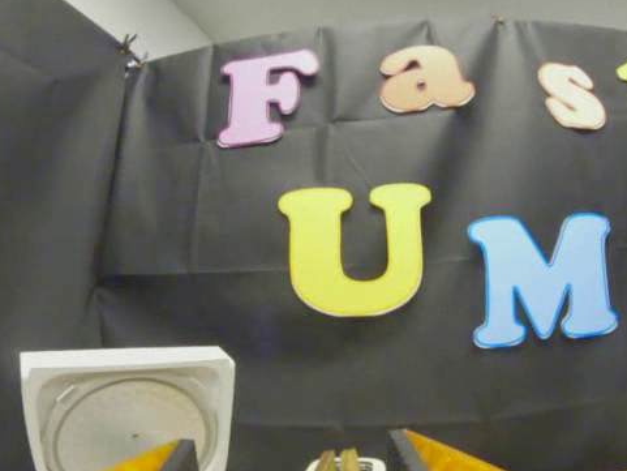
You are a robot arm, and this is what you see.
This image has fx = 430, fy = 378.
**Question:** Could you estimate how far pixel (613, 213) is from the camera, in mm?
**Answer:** About 813 millimeters

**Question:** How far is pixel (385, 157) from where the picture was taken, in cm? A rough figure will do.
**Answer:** About 98 centimeters

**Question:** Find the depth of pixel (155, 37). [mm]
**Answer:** About 2300 millimeters

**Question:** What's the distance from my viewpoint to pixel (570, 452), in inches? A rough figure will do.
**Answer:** About 27 inches

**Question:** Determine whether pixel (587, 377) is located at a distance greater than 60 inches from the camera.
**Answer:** No

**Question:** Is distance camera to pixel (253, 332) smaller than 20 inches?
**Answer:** No

